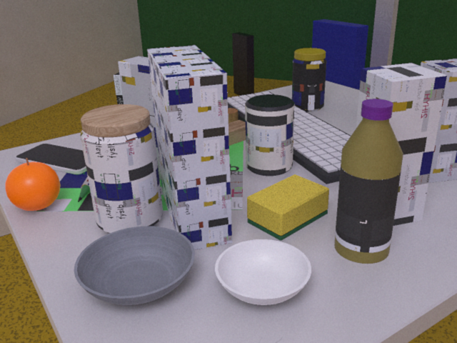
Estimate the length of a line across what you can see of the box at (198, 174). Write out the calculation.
Physical size ≈ 25.0 cm
Edge pixels: (185, 45), (206, 247)
Size in pixels = √((206 − 185)² + (247 − 45)²) = 203 px
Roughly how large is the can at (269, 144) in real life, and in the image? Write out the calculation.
Physical size ≈ 12.4 cm
Edge pixels: (269, 94), (269, 175)
Size in pixels = 175 − 94 = 81 px
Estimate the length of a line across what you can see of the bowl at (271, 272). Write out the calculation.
Physical size ≈ 9.5 cm
Edge pixels: (216, 272), (310, 272)
Size in pixels = 310 − 216 = 94 px
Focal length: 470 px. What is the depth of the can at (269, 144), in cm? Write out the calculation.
Depth = focal length × physical size ÷ size in pixels = 470 × 12.4 ÷ 81 = 72.0 cm
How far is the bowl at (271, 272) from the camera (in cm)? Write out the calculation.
Depth = focal length × physical size ÷ size in pixels = 470 × 9.5 ÷ 94 = 47.5 cm
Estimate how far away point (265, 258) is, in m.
0.512
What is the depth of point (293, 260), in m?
0.498
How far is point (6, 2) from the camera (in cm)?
317.2
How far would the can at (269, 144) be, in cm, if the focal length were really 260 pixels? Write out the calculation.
Depth = focal length × physical size ÷ size in pixels = 260 × 12.4 ÷ 81 = 39.8 cm
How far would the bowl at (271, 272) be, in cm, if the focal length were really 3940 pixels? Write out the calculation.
Depth = focal length × physical size ÷ size in pixels = 3940 × 9.5 ÷ 94 = 398.2 cm
